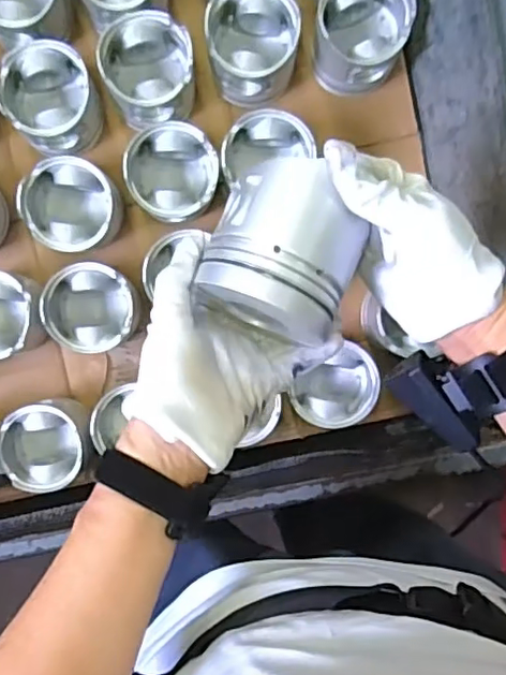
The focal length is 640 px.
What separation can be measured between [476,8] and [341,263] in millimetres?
331

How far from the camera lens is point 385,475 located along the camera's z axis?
0.57m

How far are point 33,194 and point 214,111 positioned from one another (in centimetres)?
22.0

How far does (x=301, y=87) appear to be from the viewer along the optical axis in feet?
2.45

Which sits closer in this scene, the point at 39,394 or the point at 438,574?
the point at 438,574

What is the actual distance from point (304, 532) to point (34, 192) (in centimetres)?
52.3

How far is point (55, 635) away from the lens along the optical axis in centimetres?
31.6

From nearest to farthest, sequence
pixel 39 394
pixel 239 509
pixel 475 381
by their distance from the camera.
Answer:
pixel 475 381, pixel 239 509, pixel 39 394

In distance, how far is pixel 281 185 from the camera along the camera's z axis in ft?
1.30

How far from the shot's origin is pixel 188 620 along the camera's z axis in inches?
16.80

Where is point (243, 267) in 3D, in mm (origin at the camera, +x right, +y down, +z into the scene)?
(-6, -41, 393)

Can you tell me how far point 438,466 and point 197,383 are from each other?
302mm

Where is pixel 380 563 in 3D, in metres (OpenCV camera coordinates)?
(0.087, 0.156, 0.436)

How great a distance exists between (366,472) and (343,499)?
177 mm

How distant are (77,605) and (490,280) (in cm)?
29.0

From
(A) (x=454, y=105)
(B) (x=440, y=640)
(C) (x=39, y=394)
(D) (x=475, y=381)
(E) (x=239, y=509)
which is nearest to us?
(B) (x=440, y=640)

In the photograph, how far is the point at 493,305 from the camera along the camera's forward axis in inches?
15.03

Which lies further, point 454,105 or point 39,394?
point 39,394

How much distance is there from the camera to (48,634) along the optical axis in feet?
1.04

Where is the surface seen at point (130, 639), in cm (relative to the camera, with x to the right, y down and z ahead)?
(-6.6, 16.3, 33.4)

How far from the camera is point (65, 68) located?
676mm

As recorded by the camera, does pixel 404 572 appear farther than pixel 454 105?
No

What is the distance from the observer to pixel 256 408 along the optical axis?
0.42 metres
